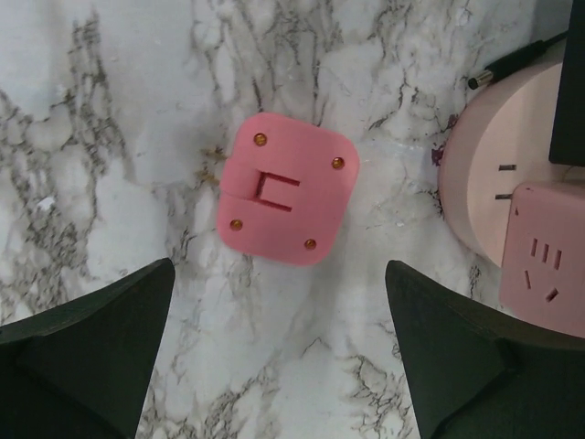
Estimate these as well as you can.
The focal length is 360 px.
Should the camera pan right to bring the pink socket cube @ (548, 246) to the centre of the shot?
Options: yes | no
yes
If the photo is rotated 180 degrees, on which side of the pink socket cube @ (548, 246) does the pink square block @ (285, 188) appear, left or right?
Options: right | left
right
